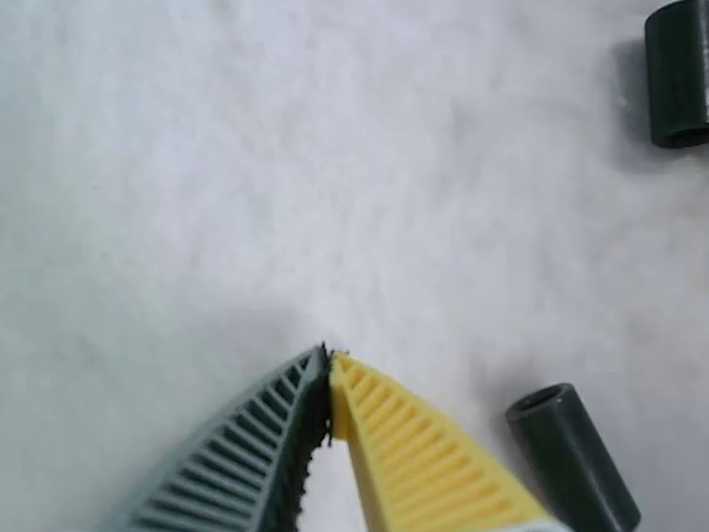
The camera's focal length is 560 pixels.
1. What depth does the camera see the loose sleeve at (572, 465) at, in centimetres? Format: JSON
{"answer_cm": 12.6}
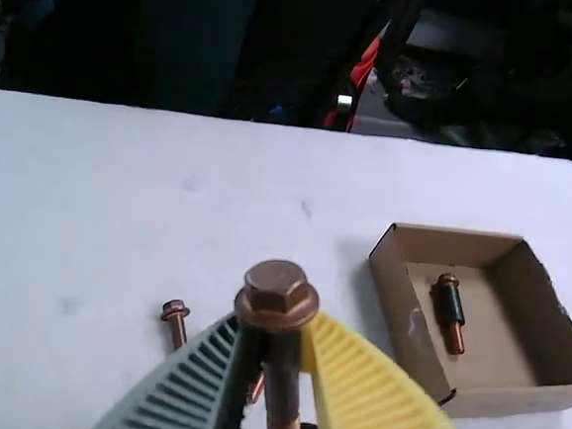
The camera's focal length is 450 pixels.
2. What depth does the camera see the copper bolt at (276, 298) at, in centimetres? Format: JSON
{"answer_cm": 10.6}
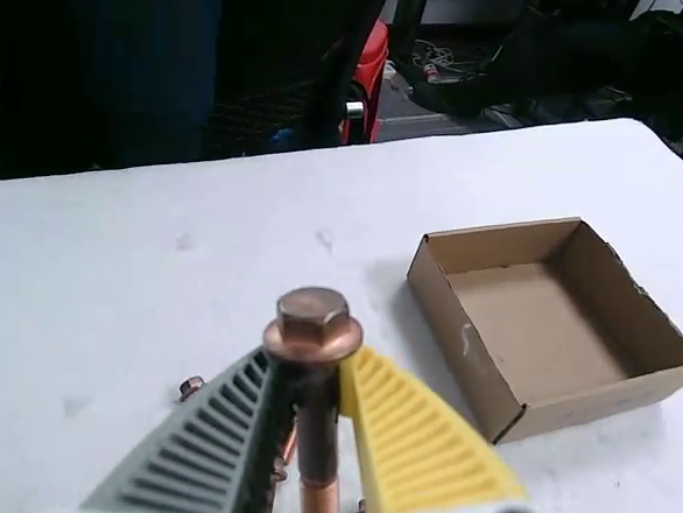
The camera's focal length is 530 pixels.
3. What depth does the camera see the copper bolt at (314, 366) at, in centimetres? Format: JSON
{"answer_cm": 11.3}
